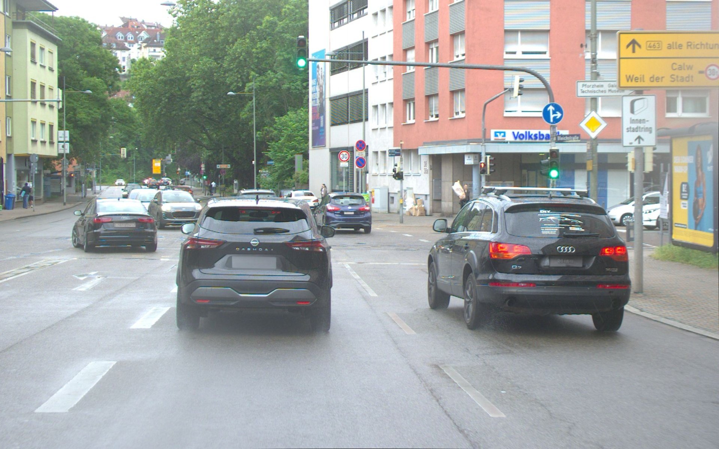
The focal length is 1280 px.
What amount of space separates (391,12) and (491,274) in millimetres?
62175

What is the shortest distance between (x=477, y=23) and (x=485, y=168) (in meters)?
7.61

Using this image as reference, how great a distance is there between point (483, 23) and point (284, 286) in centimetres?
4788

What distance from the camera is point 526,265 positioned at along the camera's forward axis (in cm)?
1500

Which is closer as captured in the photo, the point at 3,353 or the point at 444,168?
the point at 3,353

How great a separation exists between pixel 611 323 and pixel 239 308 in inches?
193

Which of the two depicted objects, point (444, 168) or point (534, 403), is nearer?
point (534, 403)

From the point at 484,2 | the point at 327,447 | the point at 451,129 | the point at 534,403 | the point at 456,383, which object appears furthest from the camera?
the point at 451,129

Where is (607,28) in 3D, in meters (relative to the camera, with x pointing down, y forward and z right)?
(-9.00, 60.84, 11.88)

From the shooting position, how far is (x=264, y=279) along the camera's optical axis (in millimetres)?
14171

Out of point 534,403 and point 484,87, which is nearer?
point 534,403

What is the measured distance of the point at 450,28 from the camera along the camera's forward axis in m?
64.5

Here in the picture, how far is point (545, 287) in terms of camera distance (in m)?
15.0

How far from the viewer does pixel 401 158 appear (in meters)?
74.7

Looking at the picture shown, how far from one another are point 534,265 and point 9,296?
8.66 m

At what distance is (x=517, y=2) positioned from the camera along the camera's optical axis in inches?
2385

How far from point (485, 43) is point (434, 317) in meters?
44.0

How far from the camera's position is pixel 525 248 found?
15075 millimetres

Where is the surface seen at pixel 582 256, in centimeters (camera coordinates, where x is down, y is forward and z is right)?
(42, 1487, 261)

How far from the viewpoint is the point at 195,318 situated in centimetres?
1463

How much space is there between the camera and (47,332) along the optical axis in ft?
48.7

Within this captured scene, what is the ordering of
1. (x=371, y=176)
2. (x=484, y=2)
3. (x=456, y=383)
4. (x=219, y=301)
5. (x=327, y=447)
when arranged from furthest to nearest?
(x=371, y=176) > (x=484, y=2) > (x=219, y=301) > (x=456, y=383) > (x=327, y=447)

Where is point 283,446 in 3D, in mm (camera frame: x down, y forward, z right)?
(1458, 8318, -476)
